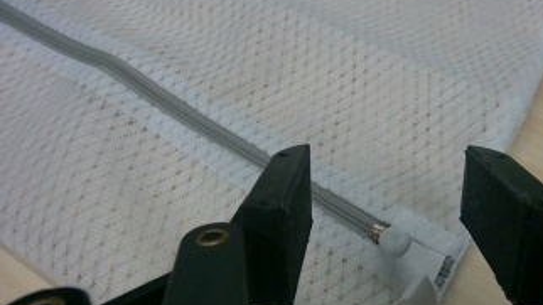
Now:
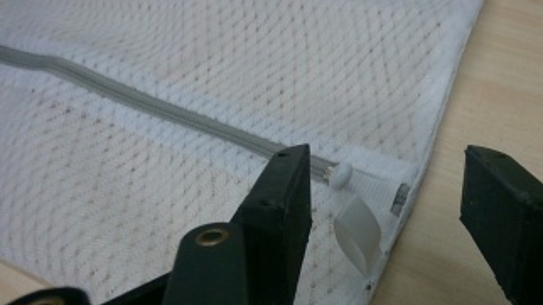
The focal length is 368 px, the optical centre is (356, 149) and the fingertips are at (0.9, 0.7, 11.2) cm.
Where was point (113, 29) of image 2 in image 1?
[170, 36]
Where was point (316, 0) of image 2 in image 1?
[381, 54]
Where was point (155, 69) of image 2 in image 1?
[211, 88]
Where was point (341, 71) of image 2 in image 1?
[396, 128]
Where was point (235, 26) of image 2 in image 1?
[296, 60]
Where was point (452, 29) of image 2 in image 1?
[510, 112]
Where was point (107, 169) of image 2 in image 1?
[148, 183]
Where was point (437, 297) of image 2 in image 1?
out of view
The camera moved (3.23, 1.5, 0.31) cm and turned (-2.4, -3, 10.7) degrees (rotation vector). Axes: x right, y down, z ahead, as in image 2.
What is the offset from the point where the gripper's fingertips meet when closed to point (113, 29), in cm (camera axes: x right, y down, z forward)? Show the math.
Same point in image 1: (170, 36)
Lens distortion: small
Corrected for the turn = (170, 36) rotated by (2.4, 3, -10.7) degrees = (173, 57)
Shift in x = 173 - 113 = 60 px
Pixels from centre = 173 - 356 = -183 px
Depth = (focal length * move right - pixels from centre * move ahead) / shift = (368 * 3.23 - (-183) * 0.31) / 60 = (1188.64 - (-56.73)) / 60 = 1245.37 / 60 = 20.8 cm
Right of the camera: about -13.9 cm
Down from the camera: about -6.9 cm
From the fingertips = (right, down, depth) - fingertips = (-13.9, -6.9, 20.8) - (0.9, 0.7, 11.2) = (-14.8, -7.6, 9.6) cm
Between the fingers? no
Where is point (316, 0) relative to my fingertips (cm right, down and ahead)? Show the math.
Same point in image 1: (381, 54)
Lens distortion: small
Corrected for the turn = (381, 54) rotated by (2.4, 3, -10.7) degrees = (381, 32)
Shift in x = 381 - 316 = 65 px
Pixels from centre = 381 - 356 = 25 px
Depth = (focal length * move right - pixels from centre * move ahead) / shift = (368 * 3.23 - 25 * 0.31) / 65 = (1188.64 - 7.75) / 65 = 1180.89 / 65 = 18.2 cm
Right of the camera = (x - centre x) * depth / focal length = (316 - 356) * 18.2 / 368 = -2.0 cm
Down from the camera = (y - centre y) * depth / focal length = (0 - 149) * 18.2 / 368 = -7.4 cm
From the fingertips = (right, down, depth) - fingertips = (-2.0, -7.4, 18.2) - (0.9, 0.7, 11.2) = (-2.9, -8.1, 7.0) cm
Between the fingers? no
